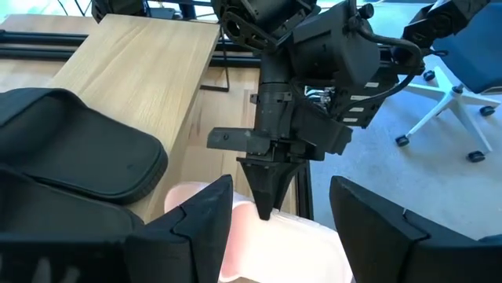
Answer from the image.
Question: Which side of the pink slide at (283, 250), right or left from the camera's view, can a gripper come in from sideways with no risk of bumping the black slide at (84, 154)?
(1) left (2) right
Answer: 2

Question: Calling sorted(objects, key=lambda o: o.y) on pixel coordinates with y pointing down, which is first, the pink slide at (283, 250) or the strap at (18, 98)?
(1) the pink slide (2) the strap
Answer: 2

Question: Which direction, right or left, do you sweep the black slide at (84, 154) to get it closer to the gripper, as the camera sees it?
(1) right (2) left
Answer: 1

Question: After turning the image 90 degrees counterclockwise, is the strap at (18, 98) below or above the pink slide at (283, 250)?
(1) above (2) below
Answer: 2

